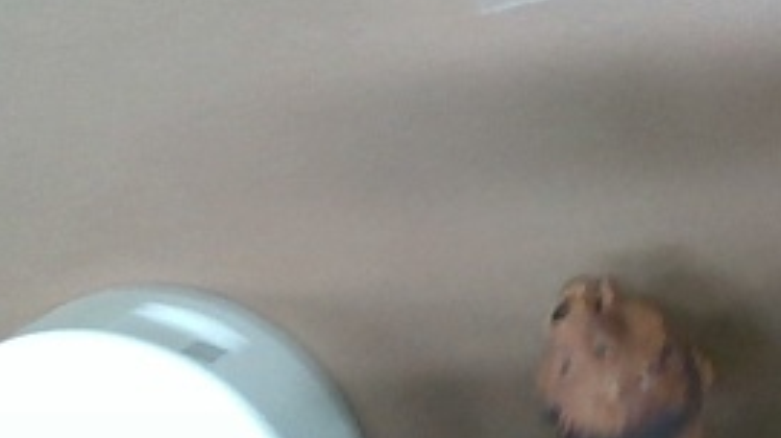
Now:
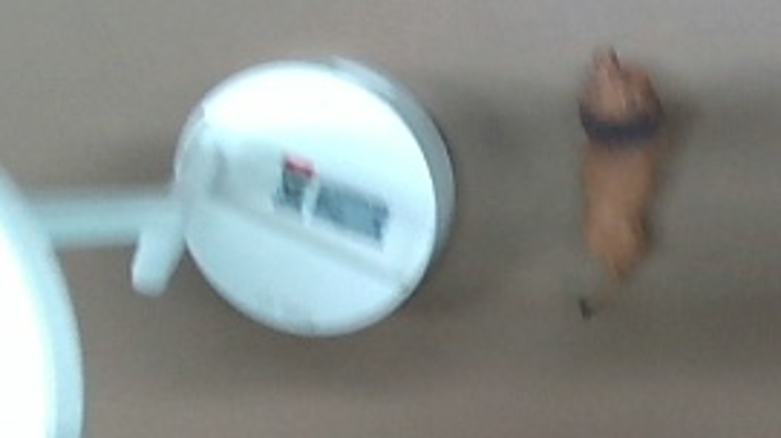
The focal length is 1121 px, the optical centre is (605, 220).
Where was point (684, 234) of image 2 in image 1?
out of view
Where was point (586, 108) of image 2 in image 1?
[552, 398]
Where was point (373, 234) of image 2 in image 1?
out of view
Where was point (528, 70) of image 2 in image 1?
[470, 283]
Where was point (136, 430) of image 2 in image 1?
out of view
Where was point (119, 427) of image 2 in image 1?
out of view
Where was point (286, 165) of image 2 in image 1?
out of view
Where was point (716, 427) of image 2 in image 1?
out of view
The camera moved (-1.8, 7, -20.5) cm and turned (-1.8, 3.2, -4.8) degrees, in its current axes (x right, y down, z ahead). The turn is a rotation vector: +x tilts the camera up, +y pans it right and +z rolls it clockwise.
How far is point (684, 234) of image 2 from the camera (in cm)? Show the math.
Same point in image 1: out of view, so can't triangulate
Estimated depth: about 50.7 cm
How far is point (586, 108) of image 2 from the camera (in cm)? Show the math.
Same point in image 1: (552, 398)
Lens distortion: small
Without the rotation = (552, 398) rotated by (1.8, -3.2, 4.8) degrees = (476, 355)
Shift in y = 355 - 108 = 247 px
Pixels from centre = 355 - 220 = 135 px
Depth = (focal length * move down - pixels from centre * move ahead) / shift = (1121 * 7 - 135 * (-20.5)) / 247 = (7847 - (-2767.5)) / 247 = 10614.5 / 247 = 43.0 cm
